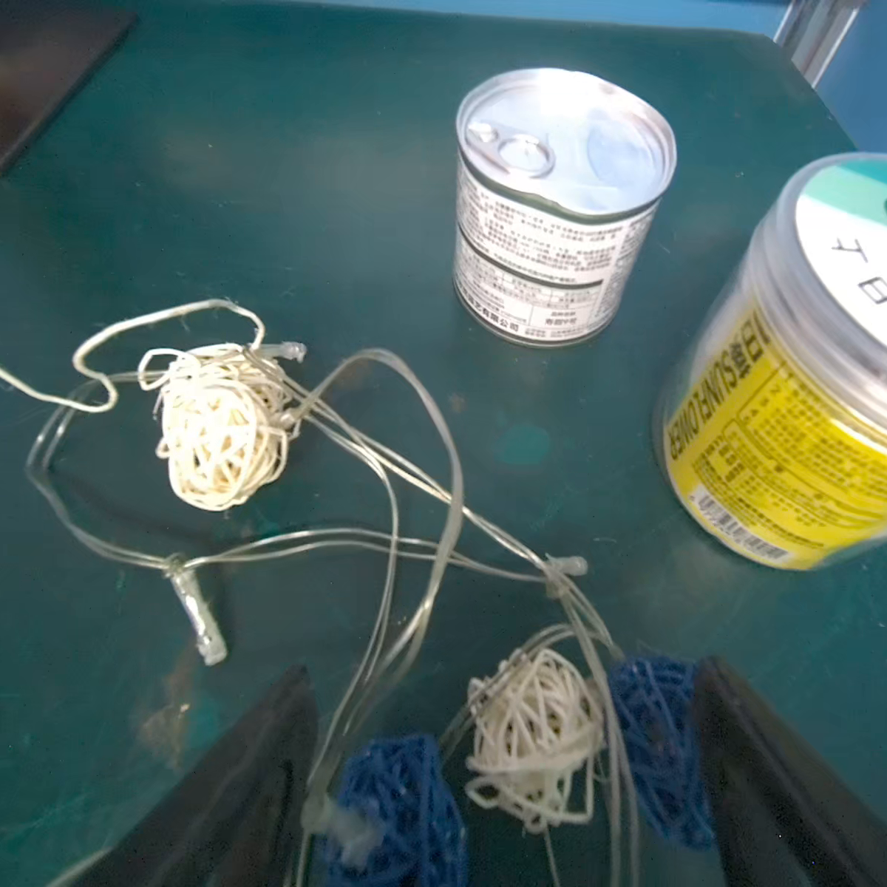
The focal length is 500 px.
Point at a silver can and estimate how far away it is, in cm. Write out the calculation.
Pixel: (563, 145)
Edges: (457, 205), (655, 209)
Size in the image = sqrt((655 - 457)^2 + (209 - 205)^2) = 198 px
Physical size: about 6.8 cm
Distance from the camera = focal length * physical size / size in the image = 500 * 6.8 / 198 = 17.2 cm
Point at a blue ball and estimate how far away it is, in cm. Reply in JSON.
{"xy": [400, 762], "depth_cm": 11.4}
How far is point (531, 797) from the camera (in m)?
0.12
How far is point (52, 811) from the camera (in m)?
0.12
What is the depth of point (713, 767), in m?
0.08
